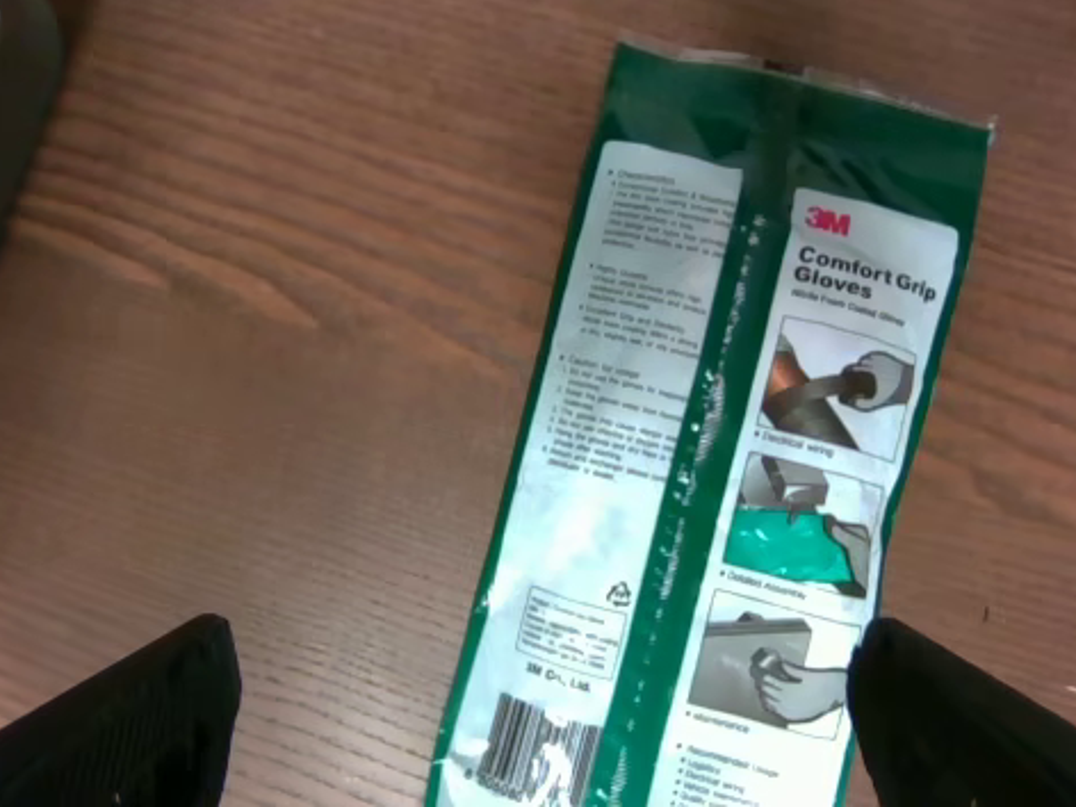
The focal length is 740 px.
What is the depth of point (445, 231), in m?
0.27
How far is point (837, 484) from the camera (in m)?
0.25
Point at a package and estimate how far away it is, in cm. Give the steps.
Pixel: (776, 213)
Edges: (525, 416), (896, 502)
Span in pixels = √((896 - 525)² + (502 - 416)²) = 381 px
True span ≈ 12.8 cm
Depth = focal length × true span / span in pixels = 740 × 12.8 / 381 = 24.9 cm
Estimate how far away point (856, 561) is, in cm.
24.5
